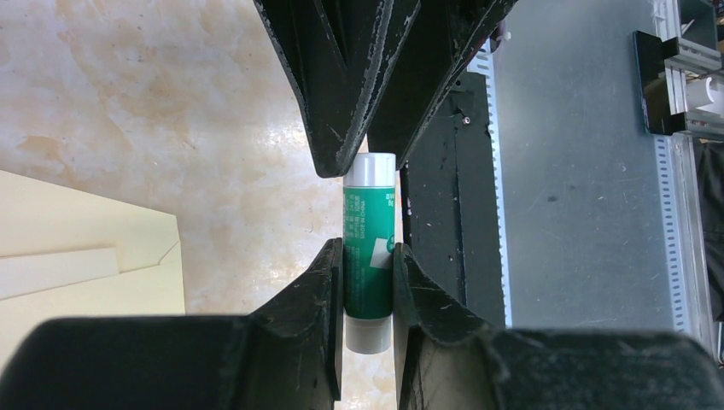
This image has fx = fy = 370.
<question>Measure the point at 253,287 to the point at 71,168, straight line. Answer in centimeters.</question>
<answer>14.9 centimeters</answer>
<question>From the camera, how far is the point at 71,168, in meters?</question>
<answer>0.247 meters</answer>
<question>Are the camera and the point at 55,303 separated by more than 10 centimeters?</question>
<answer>Yes</answer>
